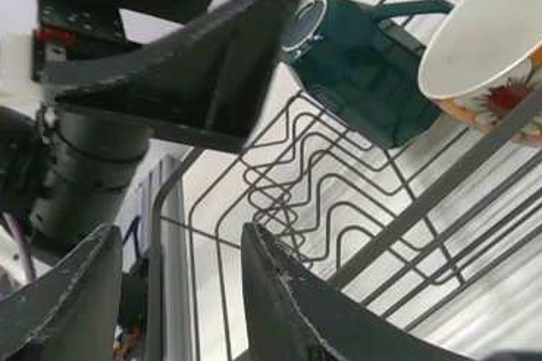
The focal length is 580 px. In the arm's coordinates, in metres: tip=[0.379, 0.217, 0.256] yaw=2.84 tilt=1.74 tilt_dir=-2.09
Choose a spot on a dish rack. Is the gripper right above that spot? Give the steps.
Dish rack: pixel (406, 226)
Going straight down, the gripper lands: below the picture
Offset right in the picture ≈ 0.005 m
Offset up in the picture ≈ 0.089 m
Picture right, in the arm's axes = (cos(yaw), sin(yaw)) = (cos(2.84), sin(2.84)) = (-0.955, 0.297)
Picture up, in the arm's axes = (-sin(yaw), cos(yaw)) = (-0.297, -0.955)
Move = offset right · picture right + offset up · picture up = 0.005 · (-0.955, 0.297) + 0.089 · (-0.297, -0.955) = (-0.031, -0.084) m
Goal = tip + move = (0.379, 0.217) + (-0.031, -0.084) = (0.348, 0.133) m
Distance to move = √((-0.031)² + (-0.084)²) = 0.090 m
Lined up (within 0.02 m)? 0.090 ≥ 0.02, so no
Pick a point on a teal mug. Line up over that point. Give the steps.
Teal mug: pixel (350, 57)
Going straight down, the gripper lands: below the picture
Offset right in the picture ≈ 0.020 m
Offset up in the picture ≈ 0.246 m
Picture right, in the arm's axes = (cos(yaw), sin(yaw)) = (cos(2.84), sin(2.84)) = (-0.955, 0.297)
Picture up, in the arm's axes = (-sin(yaw), cos(yaw)) = (-0.297, -0.955)
Move = offset right · picture right + offset up · picture up = 0.020 · (-0.955, 0.297) + 0.246 · (-0.297, -0.955) = (-0.092, -0.229) m
Goal = tip + move = (0.379, 0.217) + (-0.092, -0.229) = (0.287, -0.012) m
Distance to move = √((-0.092)² + (-0.229)²) = 0.247 m
Lined up already (within 0.02 m)? 0.247 ≥ 0.02, so no
